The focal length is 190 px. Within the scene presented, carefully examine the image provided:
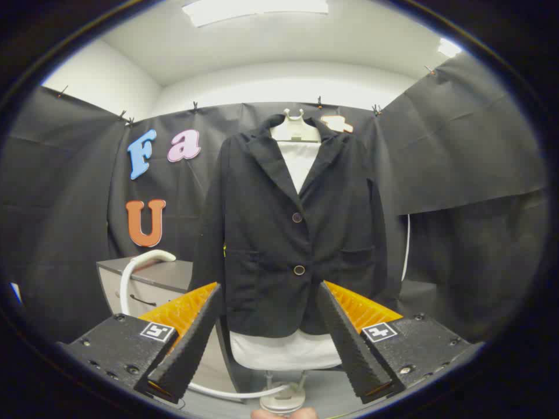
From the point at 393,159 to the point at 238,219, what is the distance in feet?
3.093

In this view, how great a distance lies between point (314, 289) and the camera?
355mm

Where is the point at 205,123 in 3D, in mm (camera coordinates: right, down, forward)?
(-434, -590, 945)

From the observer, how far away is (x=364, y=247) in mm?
377

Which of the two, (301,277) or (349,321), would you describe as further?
(301,277)

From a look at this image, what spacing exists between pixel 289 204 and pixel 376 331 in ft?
1.161

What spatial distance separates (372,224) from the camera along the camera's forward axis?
0.421 m

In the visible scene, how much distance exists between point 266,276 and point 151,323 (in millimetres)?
321

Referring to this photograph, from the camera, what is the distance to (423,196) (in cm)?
66.9

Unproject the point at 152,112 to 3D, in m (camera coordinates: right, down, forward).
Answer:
(-1.021, -0.918, 1.041)

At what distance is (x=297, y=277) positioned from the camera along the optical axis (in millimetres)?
363

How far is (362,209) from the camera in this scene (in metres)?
0.407

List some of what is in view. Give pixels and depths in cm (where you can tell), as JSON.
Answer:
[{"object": "person", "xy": [304, 415]}, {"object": "white hanger", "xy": [296, 129]}, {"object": "dark blazer", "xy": [292, 232], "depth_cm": 38.9}, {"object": "white hose", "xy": [124, 281], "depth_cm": 35.2}, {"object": "grey desk", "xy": [158, 279], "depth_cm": 43.0}, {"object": "white garment", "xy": [287, 350], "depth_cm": 31.8}]

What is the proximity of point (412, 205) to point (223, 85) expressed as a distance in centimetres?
152.5

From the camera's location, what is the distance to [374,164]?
98.6 cm

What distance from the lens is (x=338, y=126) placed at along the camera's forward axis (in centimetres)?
98.6

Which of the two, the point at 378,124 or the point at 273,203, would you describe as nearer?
the point at 273,203

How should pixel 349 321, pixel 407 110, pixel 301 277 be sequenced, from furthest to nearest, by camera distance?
1. pixel 407 110
2. pixel 301 277
3. pixel 349 321
